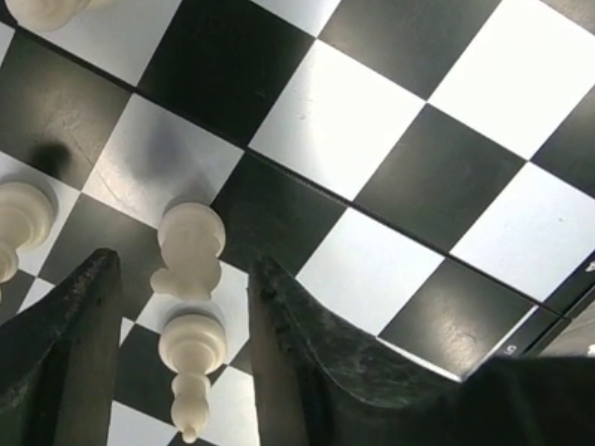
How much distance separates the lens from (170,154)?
0.529ft

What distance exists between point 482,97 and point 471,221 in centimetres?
3.4

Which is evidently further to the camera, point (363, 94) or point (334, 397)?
point (363, 94)

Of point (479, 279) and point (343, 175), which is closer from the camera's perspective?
point (343, 175)

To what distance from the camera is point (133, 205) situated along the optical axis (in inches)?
6.61

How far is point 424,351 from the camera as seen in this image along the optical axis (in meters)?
0.201

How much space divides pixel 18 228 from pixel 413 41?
4.16 inches

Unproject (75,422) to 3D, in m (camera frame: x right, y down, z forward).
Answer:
(-0.030, 0.027, 0.084)

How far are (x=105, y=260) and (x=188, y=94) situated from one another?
0.049 metres

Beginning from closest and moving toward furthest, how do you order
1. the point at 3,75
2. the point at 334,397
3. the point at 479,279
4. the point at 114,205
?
1. the point at 334,397
2. the point at 3,75
3. the point at 114,205
4. the point at 479,279

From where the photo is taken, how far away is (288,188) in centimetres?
16.9

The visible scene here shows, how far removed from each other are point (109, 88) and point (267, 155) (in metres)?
0.043

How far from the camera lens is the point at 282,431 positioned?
84 millimetres

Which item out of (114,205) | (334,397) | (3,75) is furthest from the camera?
(114,205)

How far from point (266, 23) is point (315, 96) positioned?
0.022m

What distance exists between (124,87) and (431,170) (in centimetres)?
8.0

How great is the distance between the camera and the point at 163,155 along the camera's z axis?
0.529 ft

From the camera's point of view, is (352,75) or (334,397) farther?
(352,75)

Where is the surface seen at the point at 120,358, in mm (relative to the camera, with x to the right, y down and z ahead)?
(-54, 41, 193)

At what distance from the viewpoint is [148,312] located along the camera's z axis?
0.608ft

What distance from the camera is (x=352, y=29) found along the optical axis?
5.91 inches

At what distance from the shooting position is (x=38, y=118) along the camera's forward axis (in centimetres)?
15.3

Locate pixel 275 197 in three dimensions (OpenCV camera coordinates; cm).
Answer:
(-0.6, -0.7, 17.0)
